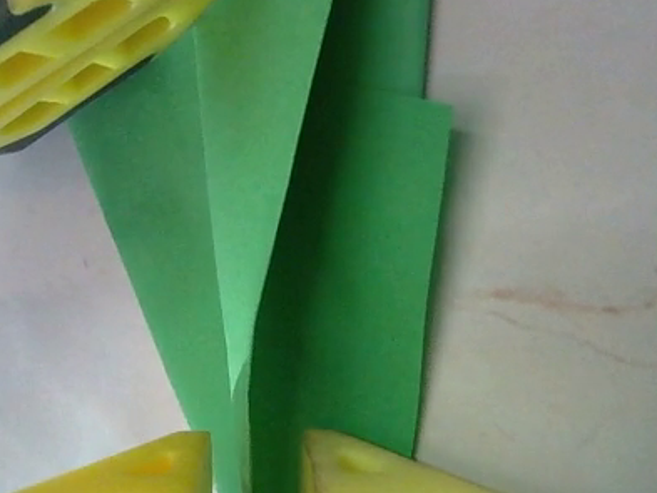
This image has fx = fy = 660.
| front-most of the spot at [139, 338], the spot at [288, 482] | spot at [288, 482] |
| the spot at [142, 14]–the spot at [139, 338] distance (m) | 0.070 |
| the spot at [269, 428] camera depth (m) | 0.099 |
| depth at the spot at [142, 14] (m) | 0.087 |
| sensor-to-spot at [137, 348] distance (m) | 0.134 |
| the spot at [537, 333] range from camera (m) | 0.075 |
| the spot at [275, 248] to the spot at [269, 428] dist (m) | 0.027 |
